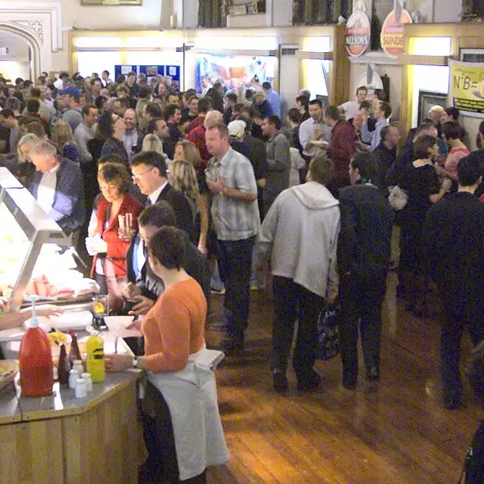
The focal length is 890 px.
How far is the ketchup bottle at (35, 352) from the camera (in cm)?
366.8
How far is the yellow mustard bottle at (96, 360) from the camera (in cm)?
383.8
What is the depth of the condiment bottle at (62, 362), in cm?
383.2
